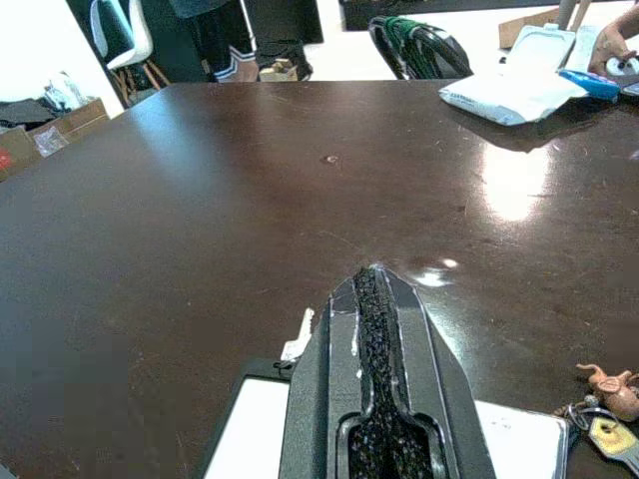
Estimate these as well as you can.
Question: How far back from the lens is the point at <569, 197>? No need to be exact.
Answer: 37 centimeters.

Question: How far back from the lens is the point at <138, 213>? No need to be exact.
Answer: 51 centimeters.

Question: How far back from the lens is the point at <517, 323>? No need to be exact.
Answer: 28 centimeters.

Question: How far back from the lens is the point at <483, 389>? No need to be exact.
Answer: 25 centimeters.

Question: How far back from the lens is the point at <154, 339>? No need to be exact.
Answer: 34 centimeters.

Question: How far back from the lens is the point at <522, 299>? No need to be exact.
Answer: 29 centimeters.

